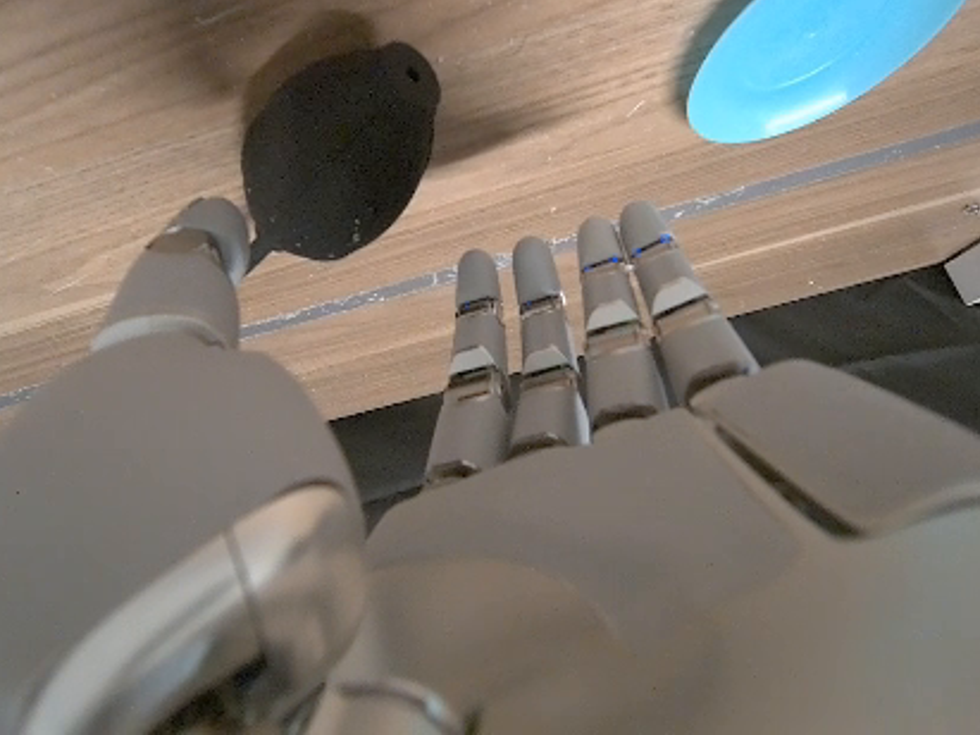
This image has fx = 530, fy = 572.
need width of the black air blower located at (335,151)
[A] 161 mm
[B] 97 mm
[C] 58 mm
C
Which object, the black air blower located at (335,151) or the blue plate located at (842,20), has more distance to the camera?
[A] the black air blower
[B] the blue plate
B
